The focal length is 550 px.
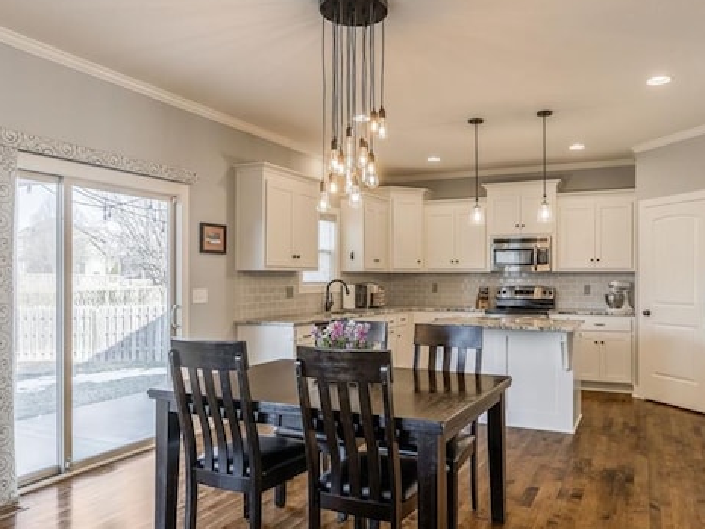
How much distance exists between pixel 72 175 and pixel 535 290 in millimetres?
5142

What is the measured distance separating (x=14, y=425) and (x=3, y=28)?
2.28 meters

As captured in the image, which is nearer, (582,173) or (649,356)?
(649,356)

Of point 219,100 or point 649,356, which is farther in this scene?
point 649,356

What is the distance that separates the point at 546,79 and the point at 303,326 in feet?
9.54

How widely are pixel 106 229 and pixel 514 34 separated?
3041 millimetres

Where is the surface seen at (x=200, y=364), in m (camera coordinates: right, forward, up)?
(-0.67, 2.53, -0.45)

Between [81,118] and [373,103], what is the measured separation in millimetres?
1989

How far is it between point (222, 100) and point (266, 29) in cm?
146

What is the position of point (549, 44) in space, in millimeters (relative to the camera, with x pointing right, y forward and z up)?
(1207, 3309, 1343)

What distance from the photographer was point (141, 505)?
3.26 meters

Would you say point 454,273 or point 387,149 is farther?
point 454,273

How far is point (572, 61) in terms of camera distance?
3.55 meters

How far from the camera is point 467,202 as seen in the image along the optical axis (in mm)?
7165

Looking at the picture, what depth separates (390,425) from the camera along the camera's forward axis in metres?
2.09

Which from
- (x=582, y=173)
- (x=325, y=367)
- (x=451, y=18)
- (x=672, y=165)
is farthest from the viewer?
(x=582, y=173)

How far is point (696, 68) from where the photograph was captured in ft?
11.8

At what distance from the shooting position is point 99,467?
155 inches

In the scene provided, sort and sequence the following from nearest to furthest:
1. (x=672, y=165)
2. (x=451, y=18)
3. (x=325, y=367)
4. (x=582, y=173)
(x=325, y=367) → (x=451, y=18) → (x=672, y=165) → (x=582, y=173)

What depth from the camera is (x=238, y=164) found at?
5165 millimetres

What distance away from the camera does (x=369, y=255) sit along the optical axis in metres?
6.90

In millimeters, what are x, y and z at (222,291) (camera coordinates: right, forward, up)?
(-1131, 4987, -242)

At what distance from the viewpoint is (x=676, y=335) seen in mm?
5211
